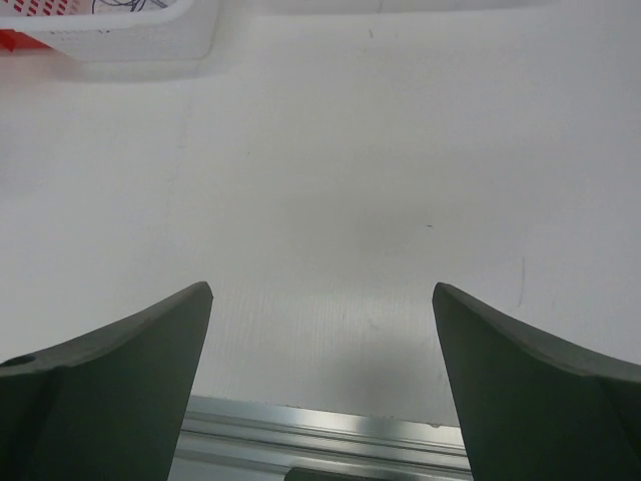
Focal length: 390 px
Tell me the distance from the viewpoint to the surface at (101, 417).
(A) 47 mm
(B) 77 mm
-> B
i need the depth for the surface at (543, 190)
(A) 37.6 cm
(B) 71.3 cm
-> A
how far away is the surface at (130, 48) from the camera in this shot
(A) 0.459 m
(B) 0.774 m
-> A
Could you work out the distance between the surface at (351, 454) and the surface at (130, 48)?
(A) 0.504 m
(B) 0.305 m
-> A
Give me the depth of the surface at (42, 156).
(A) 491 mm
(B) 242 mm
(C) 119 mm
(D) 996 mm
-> A
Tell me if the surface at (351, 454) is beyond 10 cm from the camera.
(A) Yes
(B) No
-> A
